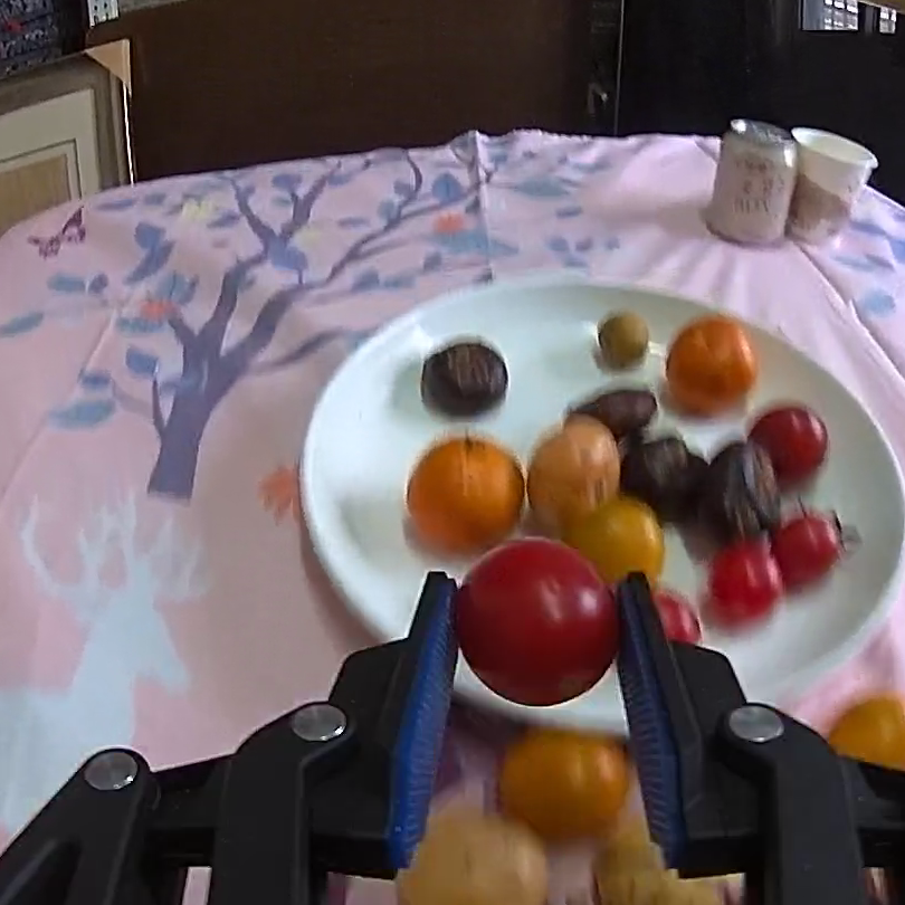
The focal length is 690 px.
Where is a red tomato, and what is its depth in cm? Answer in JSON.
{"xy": [536, 617], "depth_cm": 10.9}
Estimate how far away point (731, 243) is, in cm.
52.2
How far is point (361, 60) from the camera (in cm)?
103.5
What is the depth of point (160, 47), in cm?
91.3
